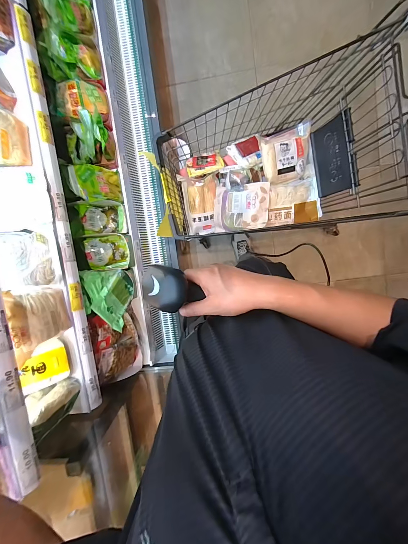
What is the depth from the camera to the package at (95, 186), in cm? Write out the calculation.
Edge pixels: (68, 181), (121, 183)
Real size across the view ≈ 20.5 cm
Size in pixels = √((121 - 68)² + (183 - 181)²) = 53 px
Focal length ≈ 240 px
Distance = focal length · real size / size in pixels = 240 · 20.5 / 53 = 92.8 cm
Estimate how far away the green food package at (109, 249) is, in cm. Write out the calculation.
Edge pixels: (84, 251), (129, 251)
Real size across the view ≈ 18.7 cm
Size in pixels = 129 - 84 = 45 px
Distance = focal length · real size / size in pixels = 240 · 18.7 / 45 = 99.7 cm
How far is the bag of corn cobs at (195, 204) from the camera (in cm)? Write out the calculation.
Edge pixels: (197, 178), (201, 235)
Real size across the view ≈ 21.3 cm
Size in pixels = √((201 - 197)² + (235 - 178)²) = 57 px
Distance = focal length · real size / size in pixels = 240 · 21.3 / 57 = 89.7 cm
